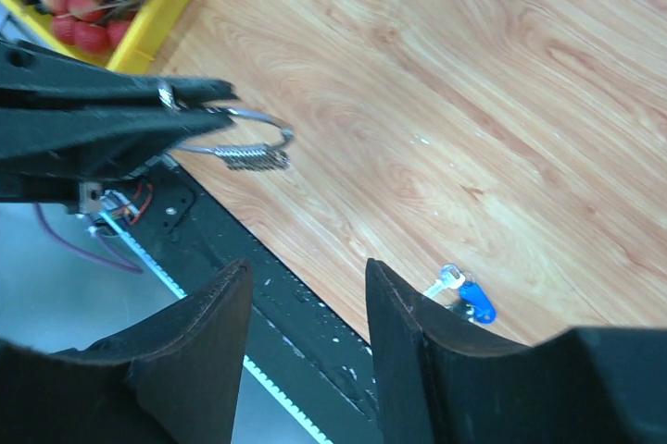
If the left half of the photo were blacked out, could you still see the blue key near column 471, row 293? Answer: Yes
Which direction of camera yaw, right or left, would bring the blue key near column 471, row 293 closer to the middle of the image? Answer: Right
Splitting the photo into two halves along a vertical line through the gripper, is the long silver key near column 449, row 281 found in the left or right part? Answer: Right
